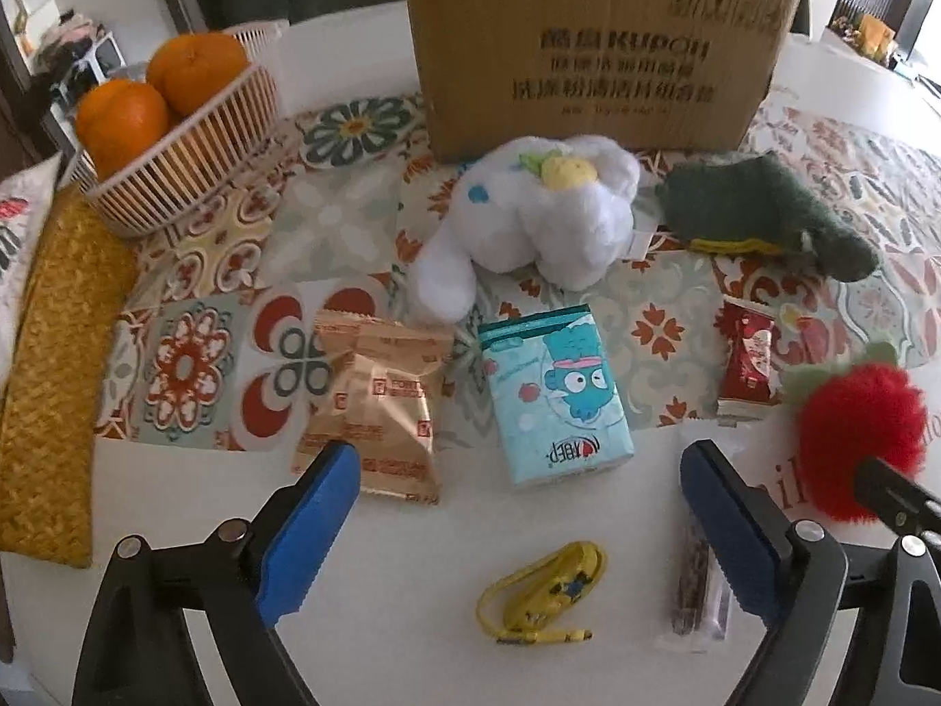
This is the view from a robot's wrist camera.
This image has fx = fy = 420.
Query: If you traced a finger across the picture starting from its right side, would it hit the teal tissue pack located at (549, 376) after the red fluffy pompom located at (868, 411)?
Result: yes
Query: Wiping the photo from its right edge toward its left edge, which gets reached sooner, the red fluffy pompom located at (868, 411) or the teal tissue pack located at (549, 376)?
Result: the red fluffy pompom
